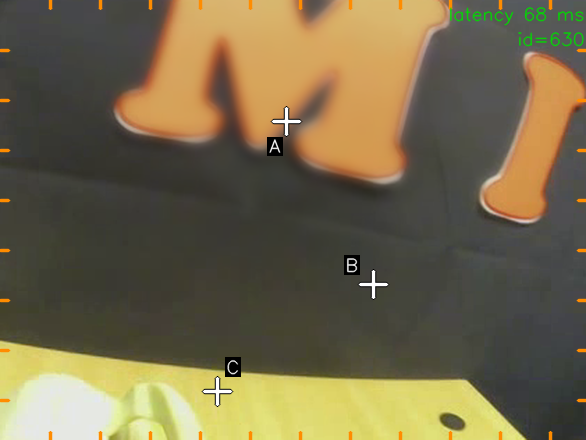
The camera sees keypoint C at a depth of 608 millimetres.
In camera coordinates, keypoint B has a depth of 646 millimetres.
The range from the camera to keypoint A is 517 millimetres.
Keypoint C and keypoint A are 441 millimetres apart.
